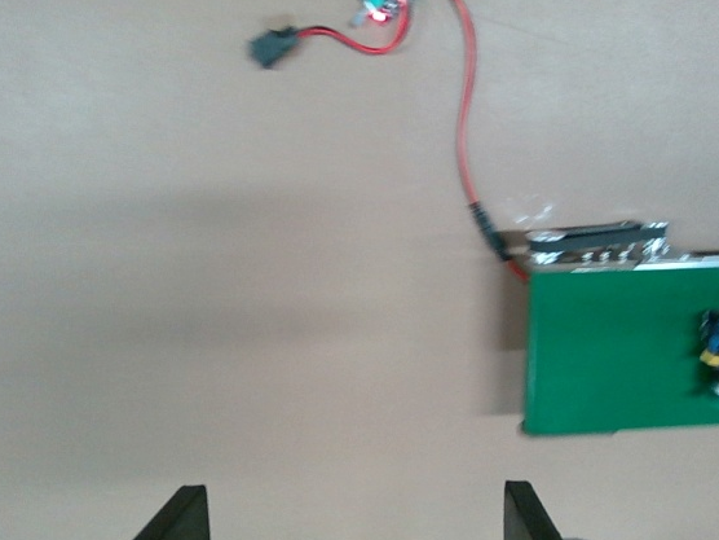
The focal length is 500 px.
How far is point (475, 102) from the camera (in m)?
0.409
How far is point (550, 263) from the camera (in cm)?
39.1
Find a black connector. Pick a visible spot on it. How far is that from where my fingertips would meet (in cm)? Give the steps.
Where the fingertips would meet: at (359, 494), depth ≈ 16.4 cm
Black connector: at (276, 43), depth ≈ 37.9 cm
Ahead = object depth − fingertip depth = 37.9 − 16.4 = 21.5 cm
Right of the fingertips ≈ -7.7 cm
Down from the fingertips ≈ -26.1 cm
Distance = √(ahead² + right² + down²) = √(21.5² + (-7.7)² + (-26.1)²) = 34.7 cm
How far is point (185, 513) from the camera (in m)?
0.133
